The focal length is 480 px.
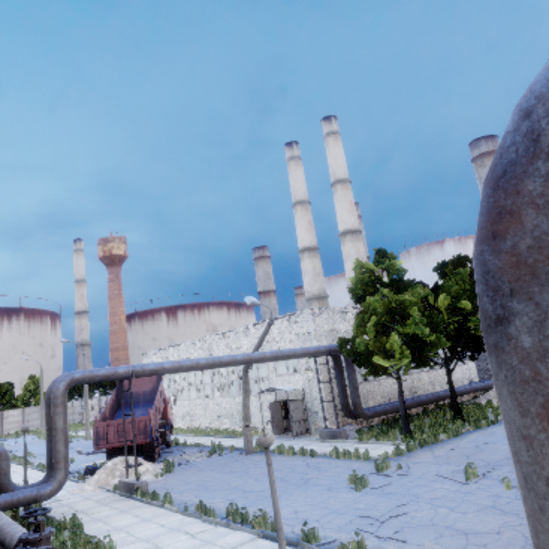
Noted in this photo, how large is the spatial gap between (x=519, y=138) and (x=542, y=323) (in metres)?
0.57

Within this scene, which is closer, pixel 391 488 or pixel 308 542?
pixel 308 542

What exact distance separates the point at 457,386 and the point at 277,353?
20.5 metres

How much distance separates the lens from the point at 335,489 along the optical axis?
678 inches

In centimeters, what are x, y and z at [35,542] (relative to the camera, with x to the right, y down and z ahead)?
(-521, 579, 1030)

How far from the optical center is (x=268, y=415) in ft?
114

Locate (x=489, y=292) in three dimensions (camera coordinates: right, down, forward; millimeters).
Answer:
(697, 57, 1604)

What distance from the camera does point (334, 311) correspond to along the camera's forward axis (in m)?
32.9

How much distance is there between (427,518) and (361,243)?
42802 millimetres

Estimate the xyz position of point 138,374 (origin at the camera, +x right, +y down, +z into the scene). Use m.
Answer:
(-6.05, 4.41, 20.95)

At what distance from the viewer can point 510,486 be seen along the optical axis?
582 inches

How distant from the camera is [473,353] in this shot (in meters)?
28.3

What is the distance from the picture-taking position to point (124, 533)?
1508 cm

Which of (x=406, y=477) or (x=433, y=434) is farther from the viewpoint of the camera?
(x=433, y=434)

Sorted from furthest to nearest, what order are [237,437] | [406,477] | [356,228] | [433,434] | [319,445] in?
[356,228], [237,437], [319,445], [433,434], [406,477]

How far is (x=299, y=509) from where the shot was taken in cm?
1541

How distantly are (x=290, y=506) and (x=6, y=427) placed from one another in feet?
224

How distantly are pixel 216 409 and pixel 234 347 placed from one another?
5859 mm

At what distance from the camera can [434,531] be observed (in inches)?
480

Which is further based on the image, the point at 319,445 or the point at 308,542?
the point at 319,445

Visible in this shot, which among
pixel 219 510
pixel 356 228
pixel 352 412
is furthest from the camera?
pixel 356 228

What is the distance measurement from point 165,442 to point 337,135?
40.6 metres

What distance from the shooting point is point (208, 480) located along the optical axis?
21326mm
